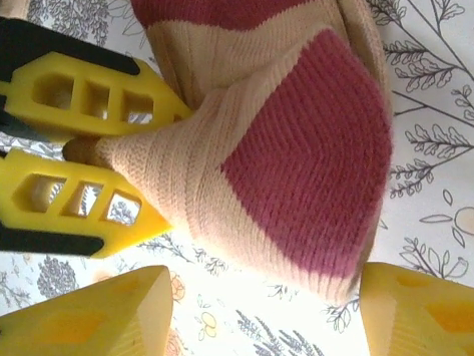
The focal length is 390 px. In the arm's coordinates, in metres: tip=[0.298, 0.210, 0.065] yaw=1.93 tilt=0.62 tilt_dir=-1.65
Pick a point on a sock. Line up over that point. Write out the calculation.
Sock: at (273, 173)
Going straight down, the gripper lands at: (267, 281)
Error right in the picture: about 0.002 m
Error up in the picture: about 0.027 m
Picture right, in the arm's axes = (cos(yaw), sin(yaw)) = (cos(1.93), sin(1.93)) = (-0.352, 0.936)
Picture up, in the arm's axes = (-sin(yaw), cos(yaw)) = (-0.936, -0.352)
Move = error right * picture right + error up * picture up = 0.002 * (-0.352, 0.936) + 0.027 * (-0.936, -0.352) = (-0.026, -0.008) m
New position = tip + move = (0.298, 0.210) + (-0.026, -0.008) = (0.272, 0.202) m
Distance to move = sqrt((-0.026)^2 + (-0.008)^2) = 0.027 m
Lined up before moving (within 0.02 m)? 0.027 >= 0.02, so no
